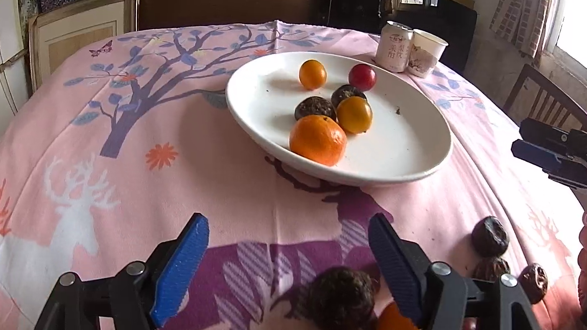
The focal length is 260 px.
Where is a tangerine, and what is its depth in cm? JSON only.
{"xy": [313, 73], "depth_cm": 31.4}
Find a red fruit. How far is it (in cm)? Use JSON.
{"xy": [362, 75], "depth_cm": 32.5}
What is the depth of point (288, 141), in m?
0.246
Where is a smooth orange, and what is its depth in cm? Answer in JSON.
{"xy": [317, 139], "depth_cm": 19.2}
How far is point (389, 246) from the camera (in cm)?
8.8
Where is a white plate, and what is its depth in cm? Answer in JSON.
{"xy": [403, 147], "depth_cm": 26.0}
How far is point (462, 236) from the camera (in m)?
0.185
